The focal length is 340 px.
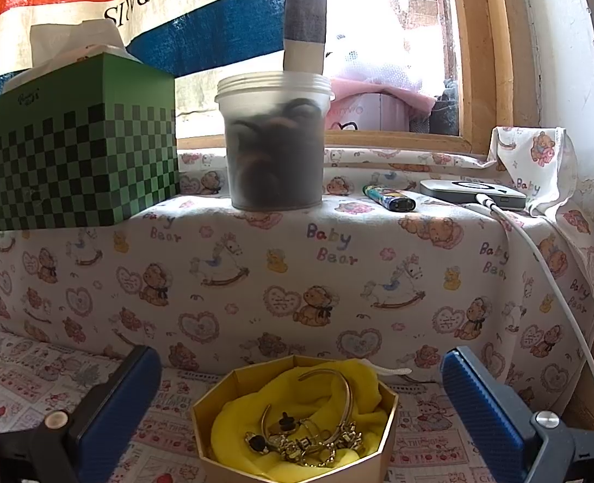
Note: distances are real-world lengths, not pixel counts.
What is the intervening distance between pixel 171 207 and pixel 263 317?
0.12 metres

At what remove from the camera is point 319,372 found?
0.718ft

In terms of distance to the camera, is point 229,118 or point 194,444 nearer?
point 194,444

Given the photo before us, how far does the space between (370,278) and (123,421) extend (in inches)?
7.51

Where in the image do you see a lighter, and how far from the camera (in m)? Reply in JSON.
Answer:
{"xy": [387, 197], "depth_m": 0.254}

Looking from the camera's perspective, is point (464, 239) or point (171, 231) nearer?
point (464, 239)

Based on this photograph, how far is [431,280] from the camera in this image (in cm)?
23.0

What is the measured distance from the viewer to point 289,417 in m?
0.20

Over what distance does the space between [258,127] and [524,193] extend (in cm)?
26.2

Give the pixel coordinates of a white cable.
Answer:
[535,250]

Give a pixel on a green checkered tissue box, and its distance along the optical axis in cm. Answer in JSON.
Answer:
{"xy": [82, 156], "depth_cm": 20.8}

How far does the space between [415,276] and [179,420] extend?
208mm

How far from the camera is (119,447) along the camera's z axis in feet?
0.21

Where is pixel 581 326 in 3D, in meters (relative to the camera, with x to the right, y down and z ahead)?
(0.268, 0.078, 0.221)

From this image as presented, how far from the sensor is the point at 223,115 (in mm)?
244

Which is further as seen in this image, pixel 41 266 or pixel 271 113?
pixel 41 266

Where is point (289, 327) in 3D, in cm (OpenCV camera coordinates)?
(-0.6, 6.8, 25.8)

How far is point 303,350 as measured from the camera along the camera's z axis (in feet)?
0.86

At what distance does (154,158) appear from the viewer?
0.28m

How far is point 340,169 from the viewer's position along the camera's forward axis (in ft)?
1.08
